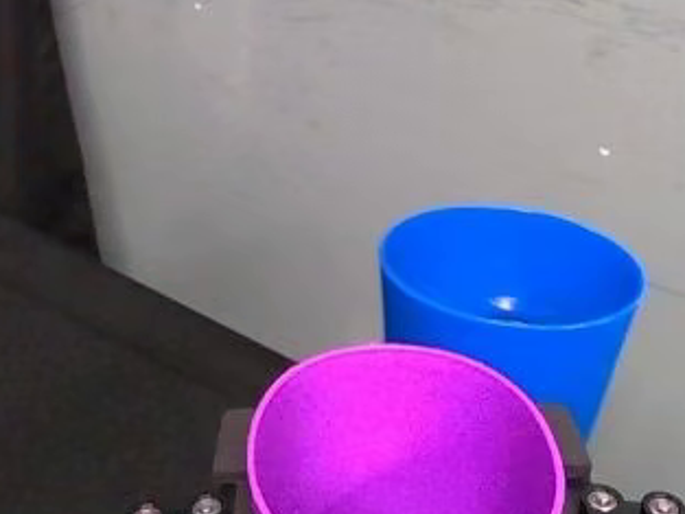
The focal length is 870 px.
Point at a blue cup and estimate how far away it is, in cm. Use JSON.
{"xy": [532, 294], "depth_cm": 23.1}
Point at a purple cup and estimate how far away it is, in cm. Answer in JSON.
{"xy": [405, 473], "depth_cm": 16.8}
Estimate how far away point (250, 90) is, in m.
0.802
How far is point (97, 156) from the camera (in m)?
1.002
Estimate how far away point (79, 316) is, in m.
0.479
